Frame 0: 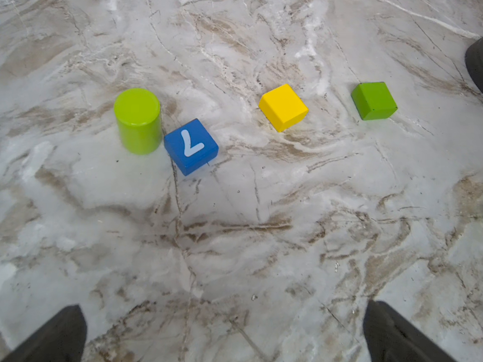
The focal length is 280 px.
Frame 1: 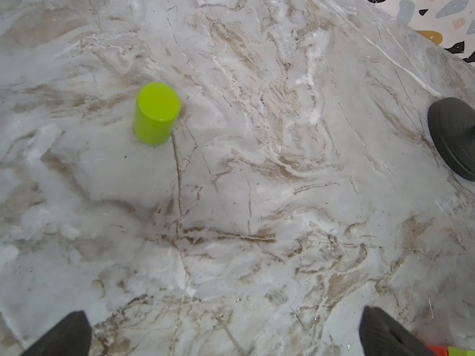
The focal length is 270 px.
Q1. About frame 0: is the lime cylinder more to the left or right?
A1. left

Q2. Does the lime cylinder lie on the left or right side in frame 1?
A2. left

